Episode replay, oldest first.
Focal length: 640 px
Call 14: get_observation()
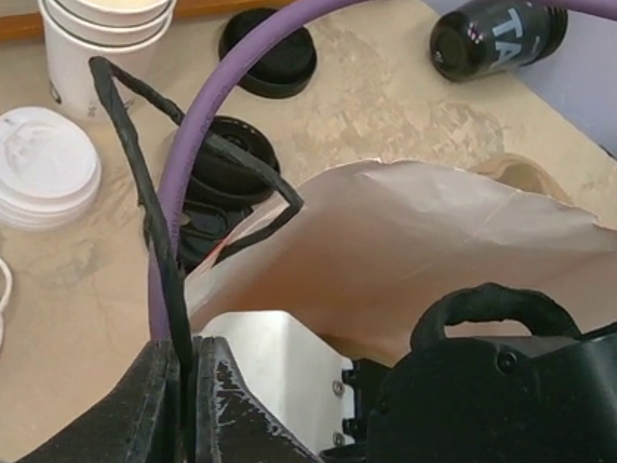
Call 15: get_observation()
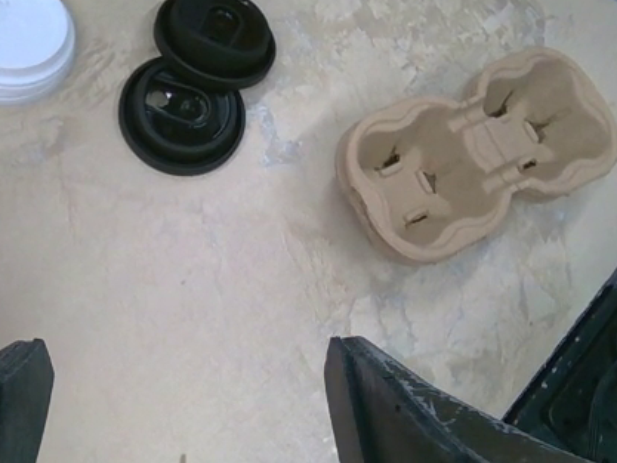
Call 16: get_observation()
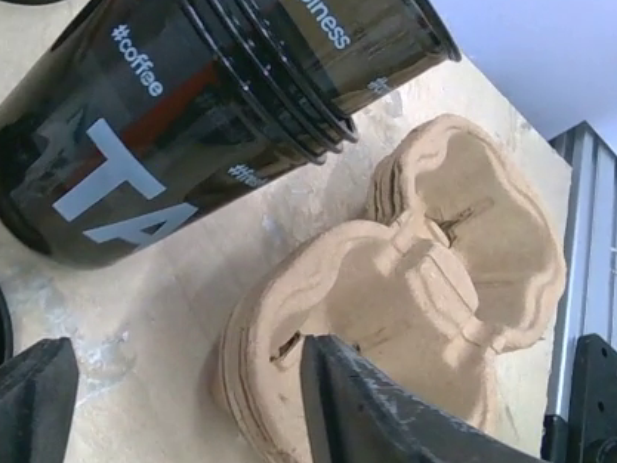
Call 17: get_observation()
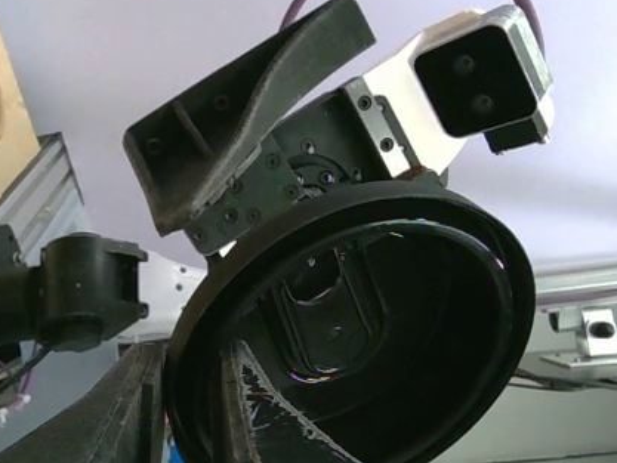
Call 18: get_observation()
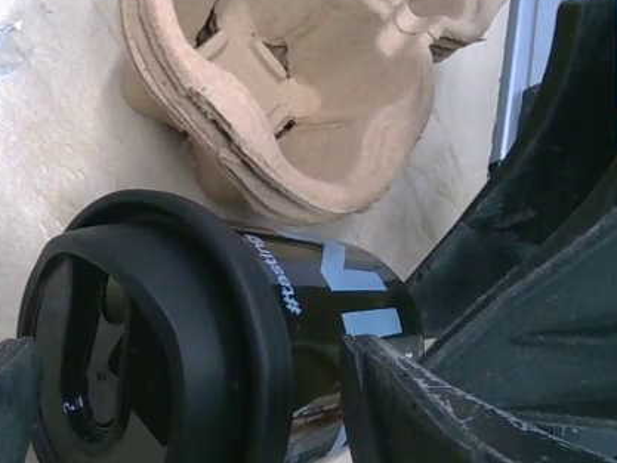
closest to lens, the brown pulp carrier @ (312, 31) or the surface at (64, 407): surface at (64, 407)
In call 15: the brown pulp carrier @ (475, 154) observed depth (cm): 44.6
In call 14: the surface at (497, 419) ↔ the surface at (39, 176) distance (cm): 36.6
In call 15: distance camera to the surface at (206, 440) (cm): 39.5
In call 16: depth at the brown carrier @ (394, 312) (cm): 26.3
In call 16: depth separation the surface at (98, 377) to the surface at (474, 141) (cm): 11.2
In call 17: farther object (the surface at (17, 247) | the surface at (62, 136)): surface at (62, 136)
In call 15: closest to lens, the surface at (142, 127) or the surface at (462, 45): surface at (142, 127)
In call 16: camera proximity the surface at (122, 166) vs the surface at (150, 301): surface at (122, 166)
